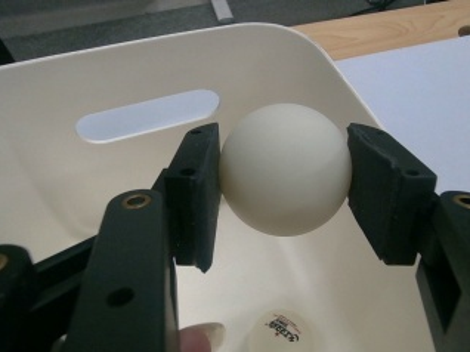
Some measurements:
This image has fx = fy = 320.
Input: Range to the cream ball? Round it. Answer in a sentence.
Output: The cream ball sits 10 centimeters from the camera.
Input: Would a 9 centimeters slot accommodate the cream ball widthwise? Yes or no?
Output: yes
